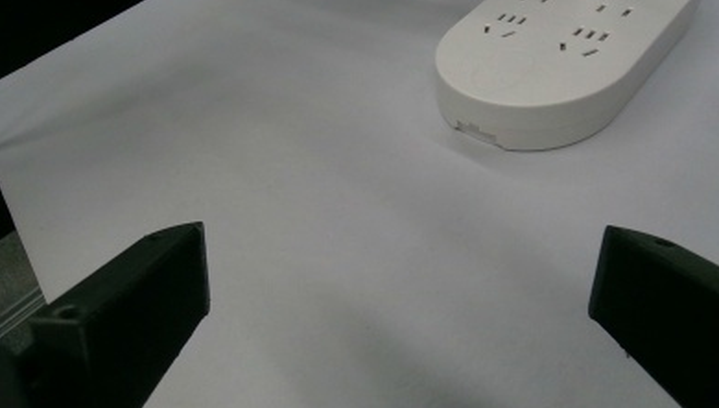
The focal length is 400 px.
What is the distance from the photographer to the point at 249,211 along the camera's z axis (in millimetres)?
232

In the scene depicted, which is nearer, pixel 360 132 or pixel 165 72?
pixel 360 132

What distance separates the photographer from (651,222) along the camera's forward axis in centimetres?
16.9

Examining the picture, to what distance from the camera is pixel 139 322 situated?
69mm

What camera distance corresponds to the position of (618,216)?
174 millimetres

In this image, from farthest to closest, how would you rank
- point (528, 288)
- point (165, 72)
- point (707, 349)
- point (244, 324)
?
1. point (165, 72)
2. point (244, 324)
3. point (528, 288)
4. point (707, 349)

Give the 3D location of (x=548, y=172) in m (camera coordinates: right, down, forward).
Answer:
(0.092, -0.015, 0.196)

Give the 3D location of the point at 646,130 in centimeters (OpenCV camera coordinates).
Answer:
(14.1, -3.6, 19.7)

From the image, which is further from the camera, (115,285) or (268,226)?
(268,226)

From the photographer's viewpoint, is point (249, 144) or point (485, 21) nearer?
point (485, 21)

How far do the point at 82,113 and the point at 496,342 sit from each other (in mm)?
385

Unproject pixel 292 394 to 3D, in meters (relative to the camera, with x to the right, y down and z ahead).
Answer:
(-0.028, 0.078, 0.163)

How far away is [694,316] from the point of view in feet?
0.214

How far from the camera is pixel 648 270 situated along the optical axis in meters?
0.074

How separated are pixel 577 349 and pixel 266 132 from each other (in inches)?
8.51

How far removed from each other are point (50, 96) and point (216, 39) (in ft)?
0.581

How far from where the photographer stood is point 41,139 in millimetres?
342

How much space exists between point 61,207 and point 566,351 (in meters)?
0.318

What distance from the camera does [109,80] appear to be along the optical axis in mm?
382

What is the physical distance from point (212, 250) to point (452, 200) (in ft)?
0.432

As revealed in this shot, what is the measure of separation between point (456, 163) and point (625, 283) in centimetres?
14.0

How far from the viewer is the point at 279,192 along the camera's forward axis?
234 millimetres

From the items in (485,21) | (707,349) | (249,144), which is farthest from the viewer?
(249,144)
